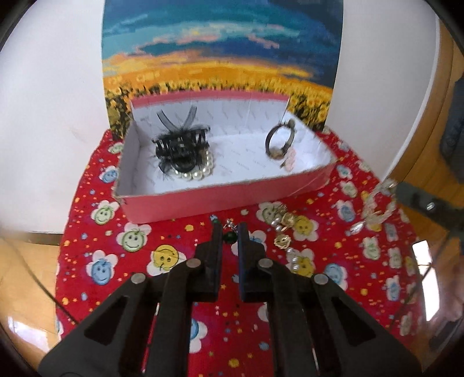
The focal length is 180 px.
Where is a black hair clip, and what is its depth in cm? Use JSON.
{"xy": [179, 147], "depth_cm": 21.4}
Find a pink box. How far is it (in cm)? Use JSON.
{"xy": [203, 200], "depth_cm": 17.7}
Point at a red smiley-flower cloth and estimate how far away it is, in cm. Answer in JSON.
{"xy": [139, 260], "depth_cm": 15.1}
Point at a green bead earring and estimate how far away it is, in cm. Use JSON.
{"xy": [230, 236], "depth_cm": 12.5}
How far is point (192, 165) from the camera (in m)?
0.220
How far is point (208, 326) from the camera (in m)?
0.117
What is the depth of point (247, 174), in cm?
25.1
